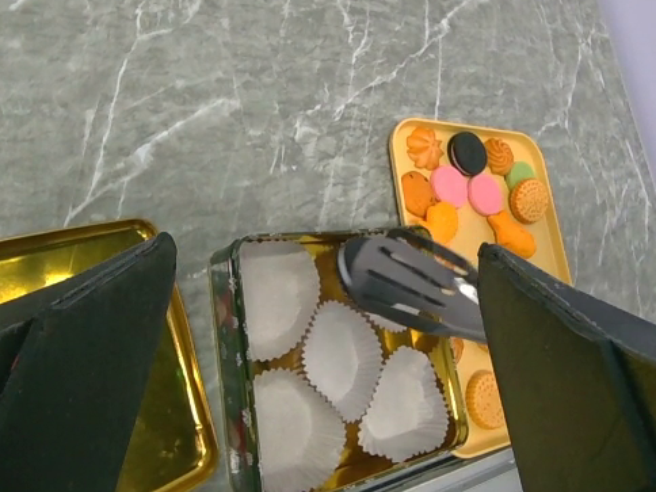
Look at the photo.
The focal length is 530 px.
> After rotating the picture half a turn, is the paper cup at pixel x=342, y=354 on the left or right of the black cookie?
right
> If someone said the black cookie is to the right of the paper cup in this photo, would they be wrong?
no
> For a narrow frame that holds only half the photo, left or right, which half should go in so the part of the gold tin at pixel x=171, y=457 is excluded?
right
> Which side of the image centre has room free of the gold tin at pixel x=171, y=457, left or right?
right
